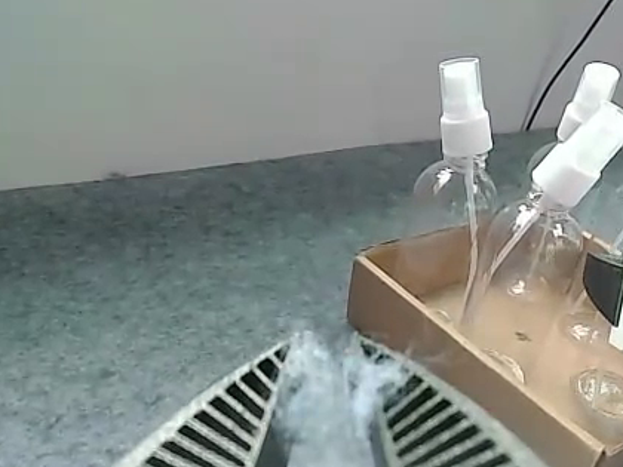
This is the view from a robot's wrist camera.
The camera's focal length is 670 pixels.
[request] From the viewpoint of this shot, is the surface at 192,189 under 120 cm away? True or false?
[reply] True.
